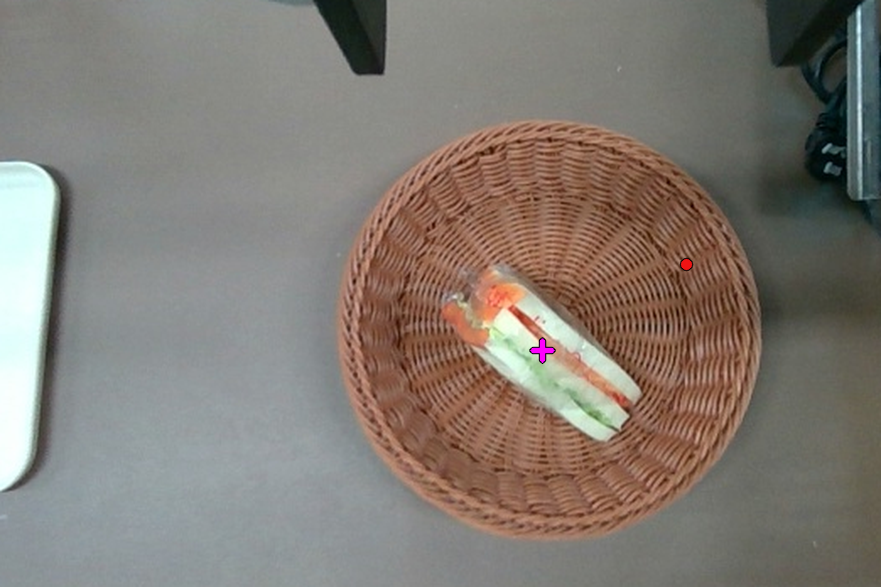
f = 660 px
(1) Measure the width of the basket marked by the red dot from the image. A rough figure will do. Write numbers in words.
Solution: Two hundred ninety-two millimetres
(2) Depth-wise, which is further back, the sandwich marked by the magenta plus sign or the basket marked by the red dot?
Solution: The basket
